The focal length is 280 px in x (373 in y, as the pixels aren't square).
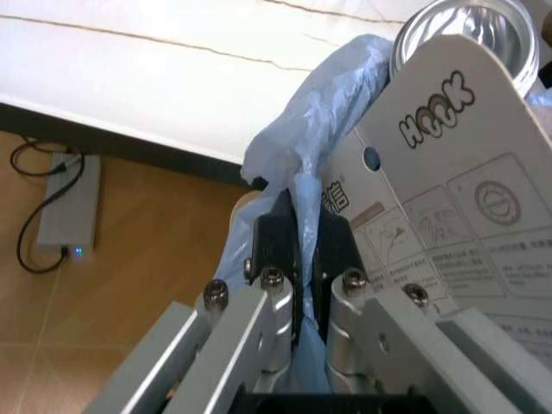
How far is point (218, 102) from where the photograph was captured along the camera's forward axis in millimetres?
234

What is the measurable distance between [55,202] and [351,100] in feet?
3.309

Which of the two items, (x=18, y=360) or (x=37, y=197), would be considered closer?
(x=18, y=360)

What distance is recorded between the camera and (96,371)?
0.765 meters

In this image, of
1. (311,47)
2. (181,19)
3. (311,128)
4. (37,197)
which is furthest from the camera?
(37,197)

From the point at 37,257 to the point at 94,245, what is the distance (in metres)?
0.143

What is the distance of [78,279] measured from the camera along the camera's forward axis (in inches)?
32.79

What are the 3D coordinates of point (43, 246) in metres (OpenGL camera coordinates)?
(-0.670, -0.079, -0.800)

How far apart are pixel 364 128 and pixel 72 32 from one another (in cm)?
22.3

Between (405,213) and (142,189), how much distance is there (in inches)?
40.71

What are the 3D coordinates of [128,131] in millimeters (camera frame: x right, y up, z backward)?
(-107, 43, -203)

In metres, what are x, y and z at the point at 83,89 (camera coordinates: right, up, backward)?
(-0.135, 0.064, -0.195)

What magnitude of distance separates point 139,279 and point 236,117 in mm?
805

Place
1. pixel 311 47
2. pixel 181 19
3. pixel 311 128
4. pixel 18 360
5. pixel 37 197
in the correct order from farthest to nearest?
pixel 37 197 > pixel 18 360 > pixel 311 47 > pixel 181 19 > pixel 311 128

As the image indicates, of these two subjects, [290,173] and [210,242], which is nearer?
[290,173]

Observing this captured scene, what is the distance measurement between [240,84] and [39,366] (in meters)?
0.851

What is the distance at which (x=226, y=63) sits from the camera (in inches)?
10.06

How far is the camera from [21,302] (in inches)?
29.97

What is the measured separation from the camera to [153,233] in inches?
38.07

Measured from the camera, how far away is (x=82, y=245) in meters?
0.835

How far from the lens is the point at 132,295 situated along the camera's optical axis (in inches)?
34.25

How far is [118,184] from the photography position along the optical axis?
3.227ft

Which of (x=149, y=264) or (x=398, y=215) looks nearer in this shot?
(x=398, y=215)
